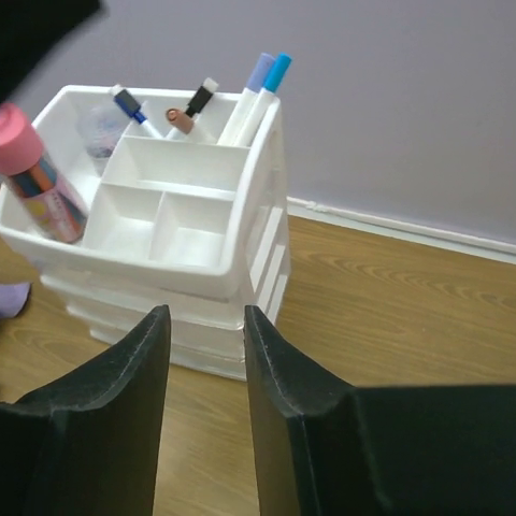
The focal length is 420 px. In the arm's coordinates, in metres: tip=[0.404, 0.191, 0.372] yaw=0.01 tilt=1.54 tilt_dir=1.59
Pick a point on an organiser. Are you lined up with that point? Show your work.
Organiser: at (188, 231)
Where the gripper would land if lowered straight down: (274, 493)
Offset right in the image ~ -0.045 m
Offset up in the image ~ 0.169 m
Image right, in the arm's axes = (cos(yaw), sin(yaw)) = (cos(0.01), sin(0.01)) = (1.000, 0.010)
Image up, in the arm's axes = (-sin(yaw), cos(yaw)) = (-0.010, 1.000)
Move = offset right * image right + offset up * image up = -0.045 * (1.000, 0.010) + 0.169 * (-0.010, 1.000) = (-0.047, 0.169) m
Target = tip + move = (0.404, 0.191) + (-0.047, 0.169) = (0.357, 0.360) m
Distance to move = sqrt((-0.047)**2 + 0.169**2) = 0.175 m
Lined up (within 0.02 m)? 0.175 >= 0.02, so no
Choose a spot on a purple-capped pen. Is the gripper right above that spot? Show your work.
Purple-capped pen: at (243, 106)
Where the gripper would land if lowered straight down: (274, 493)
Offset right in the image ~ 0.013 m (measured in the arm's xy plane; from this camera angle, the point appears left of the landing spot)
Offset up in the image ~ 0.252 m
Image right, in the arm's axes = (cos(yaw), sin(yaw)) = (cos(0.01), sin(0.01)) = (1.000, 0.010)
Image up, in the arm's axes = (-sin(yaw), cos(yaw)) = (-0.010, 1.000)
Move = offset right * image right + offset up * image up = 0.013 * (1.000, 0.010) + 0.252 * (-0.010, 1.000) = (0.010, 0.252) m
Target = tip + move = (0.404, 0.191) + (0.010, 0.252) = (0.414, 0.443) m
Distance to move = sqrt(0.010**2 + 0.252**2) = 0.252 m
Lined up (within 0.02 m)? 0.252 >= 0.02, so no
